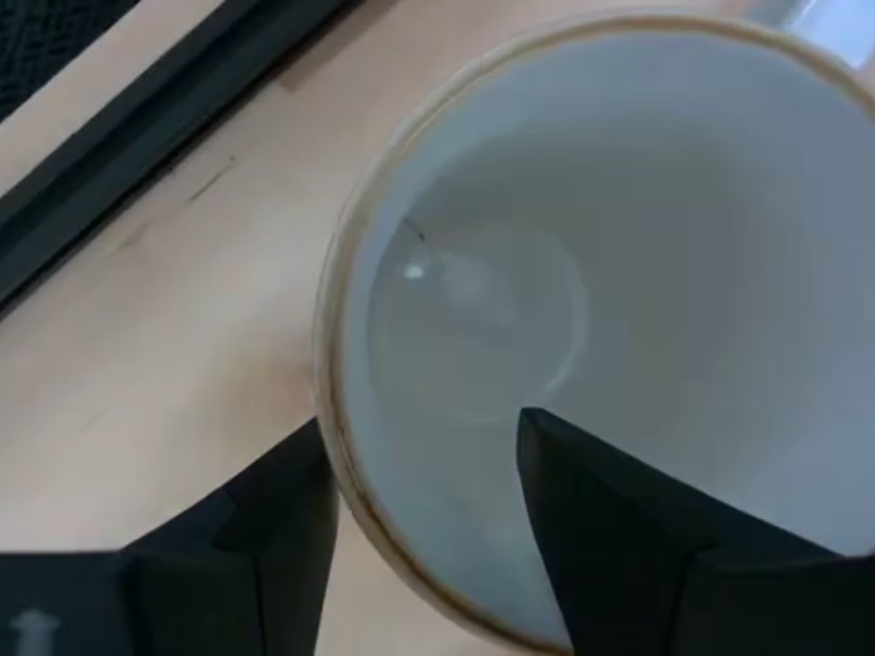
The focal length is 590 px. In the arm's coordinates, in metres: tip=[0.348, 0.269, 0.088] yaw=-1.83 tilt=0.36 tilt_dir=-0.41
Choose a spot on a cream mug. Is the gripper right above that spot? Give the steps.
Cream mug: pixel (640, 246)
Going straight down, the gripper lands at: (400, 406)
Gap right in the picture ≈ 0.055 m
Gap up in the picture ≈ 0.039 m
Picture right, in the arm's axes = (cos(yaw), sin(yaw)) = (cos(-1.83), sin(-1.83)) = (-0.256, -0.967)
Picture up, in the arm's axes = (-sin(yaw), cos(yaw)) = (0.967, -0.256)
Move = gap right × picture right + gap up × picture up = 0.055 × (-0.256, -0.967) + 0.039 × (0.967, -0.256) = (0.024, -0.063) m
New position = tip + move = (0.348, 0.269) + (0.024, -0.063) = (0.372, 0.206) m
Distance to move = √(0.024² + (-0.063)²) = 0.067 m
Lined up (within 0.02 m)? 0.067 ≥ 0.02, so no
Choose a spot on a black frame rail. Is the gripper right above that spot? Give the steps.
Black frame rail: pixel (181, 97)
Going straight down, the gripper lands at: (400, 406)
Gap right in the picture ≈ -0.063 m
Gap up in the picture ≈ 0.090 m
Picture right, in the arm's axes = (cos(yaw), sin(yaw)) = (cos(-1.83), sin(-1.83)) = (-0.256, -0.967)
Picture up, in the arm's axes = (-sin(yaw), cos(yaw)) = (0.967, -0.256)
Move = gap right × picture right + gap up × picture up = -0.063 × (-0.256, -0.967) + 0.090 × (0.967, -0.256) = (0.103, 0.038) m
New position = tip + move = (0.348, 0.269) + (0.103, 0.038) = (0.451, 0.307) m
Distance to move = √(0.103² + 0.038²) = 0.110 m
Lined up (within 0.02 m)? 0.110 ≥ 0.02, so no
